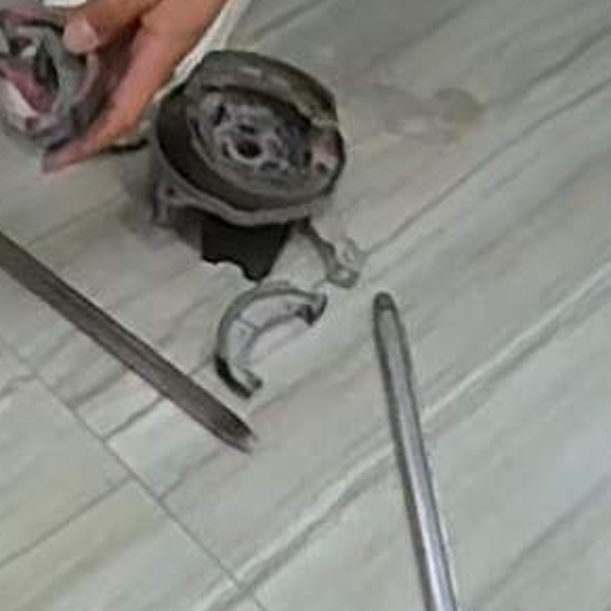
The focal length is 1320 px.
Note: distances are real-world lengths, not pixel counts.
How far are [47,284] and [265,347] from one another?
0.151 meters

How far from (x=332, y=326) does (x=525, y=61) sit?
293mm

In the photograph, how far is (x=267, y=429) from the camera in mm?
797

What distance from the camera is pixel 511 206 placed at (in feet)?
3.037

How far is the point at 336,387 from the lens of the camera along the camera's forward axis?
2.687 feet

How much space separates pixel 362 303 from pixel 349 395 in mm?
73

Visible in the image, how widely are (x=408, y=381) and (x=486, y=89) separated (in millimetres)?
270

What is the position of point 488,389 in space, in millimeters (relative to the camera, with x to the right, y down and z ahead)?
(113, 53, 830)

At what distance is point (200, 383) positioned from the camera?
2.675ft

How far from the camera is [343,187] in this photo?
92.2cm

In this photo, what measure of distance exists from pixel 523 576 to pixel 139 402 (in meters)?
0.249

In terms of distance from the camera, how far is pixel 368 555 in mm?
756

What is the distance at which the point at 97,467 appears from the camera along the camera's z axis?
2.534ft

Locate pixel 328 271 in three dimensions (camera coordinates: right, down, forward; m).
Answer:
(0.015, -0.021, 0.879)

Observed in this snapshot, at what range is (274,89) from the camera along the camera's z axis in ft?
2.999

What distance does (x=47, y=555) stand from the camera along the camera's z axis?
73.7cm

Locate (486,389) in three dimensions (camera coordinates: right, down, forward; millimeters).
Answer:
(111, 53, 831)
